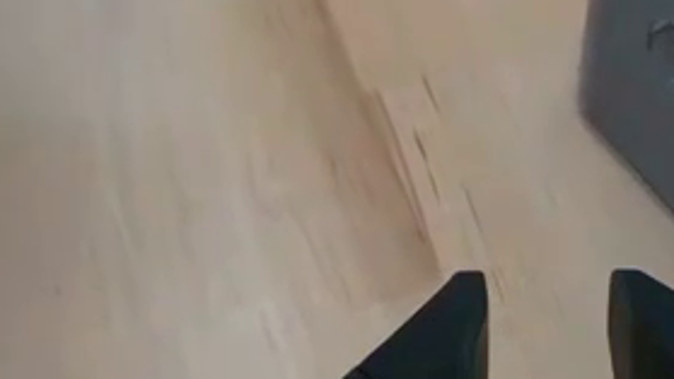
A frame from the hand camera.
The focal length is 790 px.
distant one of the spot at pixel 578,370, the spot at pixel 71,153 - The spot at pixel 71,153.
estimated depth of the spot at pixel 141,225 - 24.8 cm.
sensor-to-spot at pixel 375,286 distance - 23.0 cm.
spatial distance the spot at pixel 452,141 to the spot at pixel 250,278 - 7.7 cm.
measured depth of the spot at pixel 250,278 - 23.5 cm.
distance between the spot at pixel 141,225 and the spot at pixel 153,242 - 0.7 cm.
